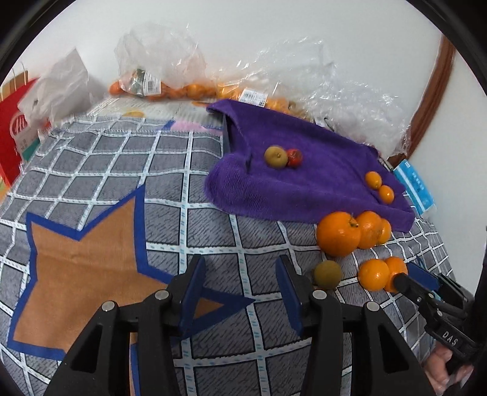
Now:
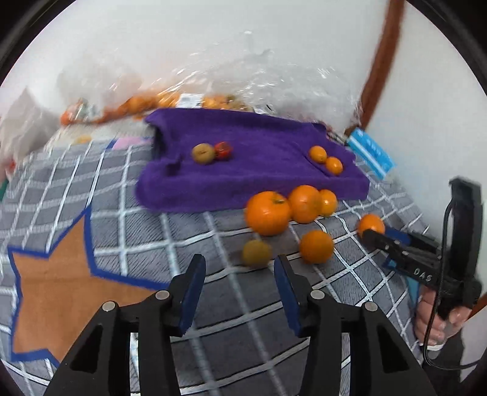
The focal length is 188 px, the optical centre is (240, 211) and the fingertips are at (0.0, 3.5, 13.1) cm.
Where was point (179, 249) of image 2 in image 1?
[250, 258]
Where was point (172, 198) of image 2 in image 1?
[247, 200]
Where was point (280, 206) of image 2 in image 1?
[355, 230]
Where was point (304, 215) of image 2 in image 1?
[367, 241]
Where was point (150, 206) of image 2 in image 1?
[221, 203]
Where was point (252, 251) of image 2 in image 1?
[327, 272]
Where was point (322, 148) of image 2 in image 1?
[378, 175]
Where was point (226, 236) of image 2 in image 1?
[298, 251]
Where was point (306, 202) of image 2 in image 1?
[372, 229]
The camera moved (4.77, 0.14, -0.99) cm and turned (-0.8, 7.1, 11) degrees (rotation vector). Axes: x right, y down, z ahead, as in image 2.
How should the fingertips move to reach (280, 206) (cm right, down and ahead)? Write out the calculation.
Match in image 1: (355, 230)
Lens distortion: too large to triangulate
Depth by eye ≈ 16.4 cm
Right of the camera = (x − centre x) × depth / focal length = (280 − 240) × 16.4 / 188 = 3.5 cm
Down from the camera = (y − centre y) × depth / focal length = (206 − 211) × 16.4 / 188 = -0.4 cm
Offset = (right, down, depth) − fingertips = (3.5, -0.4, 16.4) − (0.0, 3.5, 13.1) = (3.5, -3.9, 3.3) cm
If I closed now, would that point be between the fingertips? no
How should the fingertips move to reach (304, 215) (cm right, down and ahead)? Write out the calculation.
Match in image 1: (367, 241)
Lens distortion: too large to triangulate
Depth by eye ≈ 19.0 cm
Right of the camera ≈ 6.7 cm
Down from the camera ≈ 0.4 cm
Offset = (right, down, depth) − fingertips = (6.7, 0.4, 19.0) − (0.0, 3.5, 13.1) = (6.7, -3.1, 5.9) cm
If I closed now, would that point be between the fingertips? no
